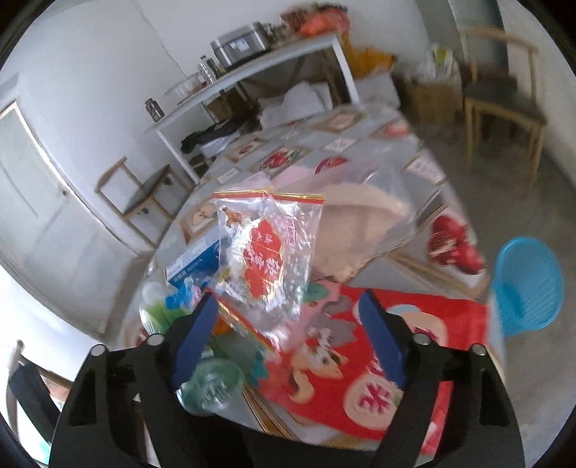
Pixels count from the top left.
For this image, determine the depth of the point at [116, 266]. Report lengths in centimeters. 146.7 centimeters or so.
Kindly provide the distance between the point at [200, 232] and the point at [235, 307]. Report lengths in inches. Just about 10.0 inches.
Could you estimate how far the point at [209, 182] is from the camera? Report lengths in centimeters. 58.6 centimeters, roughly.
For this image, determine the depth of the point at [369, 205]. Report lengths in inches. 8.1 inches, roughly.
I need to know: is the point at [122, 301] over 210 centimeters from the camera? Nope.
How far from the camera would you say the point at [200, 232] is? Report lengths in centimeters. 42.9 centimeters or so.
